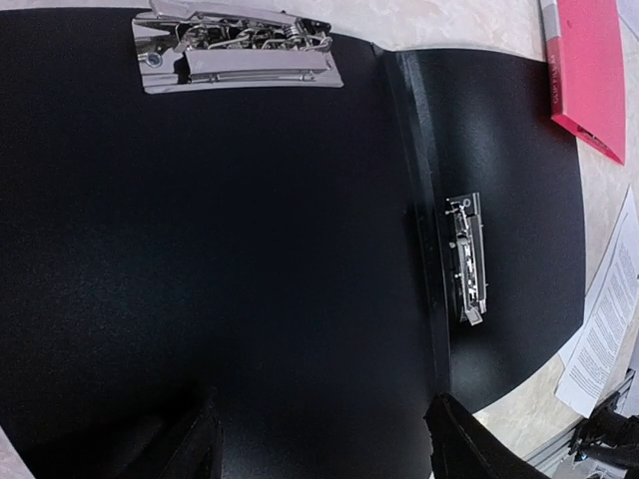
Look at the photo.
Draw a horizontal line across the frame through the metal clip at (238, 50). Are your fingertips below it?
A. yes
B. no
A. yes

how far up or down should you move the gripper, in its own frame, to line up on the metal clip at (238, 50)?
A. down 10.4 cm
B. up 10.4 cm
B. up 10.4 cm

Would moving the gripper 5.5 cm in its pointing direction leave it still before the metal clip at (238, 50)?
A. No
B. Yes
B. Yes

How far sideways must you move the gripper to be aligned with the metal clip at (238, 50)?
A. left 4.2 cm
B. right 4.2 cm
A. left 4.2 cm

